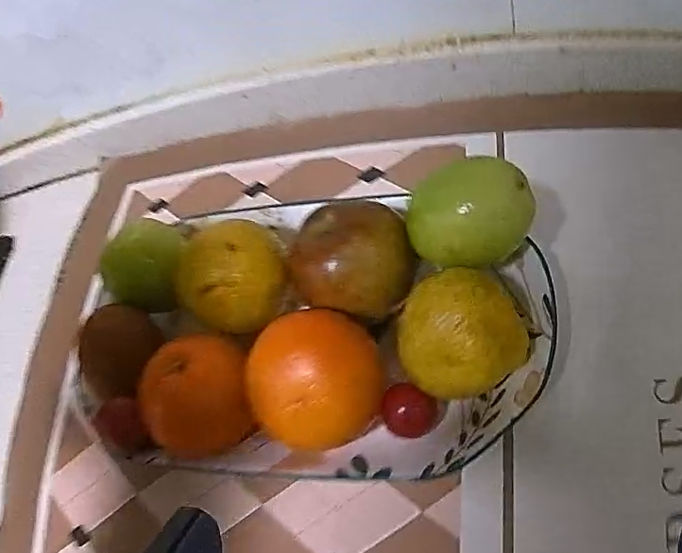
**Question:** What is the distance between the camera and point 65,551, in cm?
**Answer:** 30.7 centimeters.

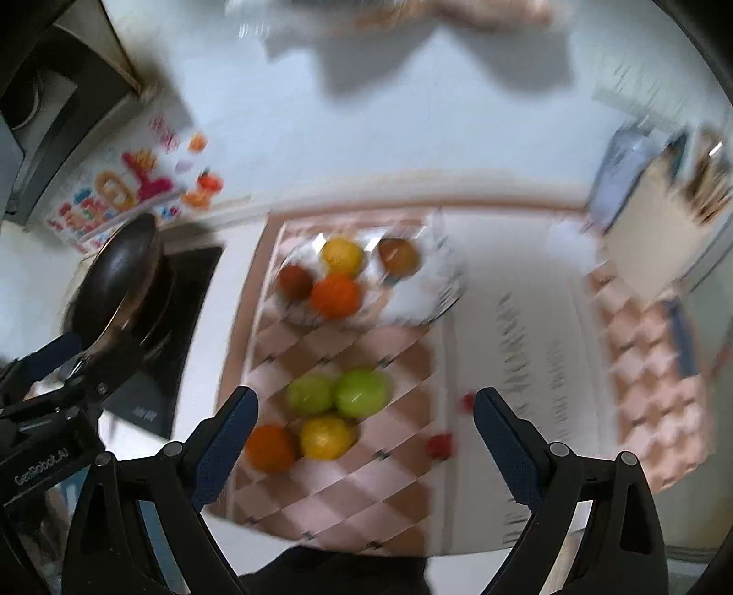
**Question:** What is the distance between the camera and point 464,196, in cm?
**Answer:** 47.9 centimeters.

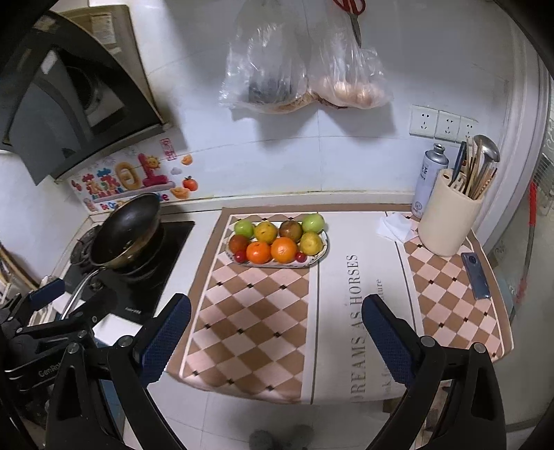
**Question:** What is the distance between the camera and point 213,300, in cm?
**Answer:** 51.0 centimeters.

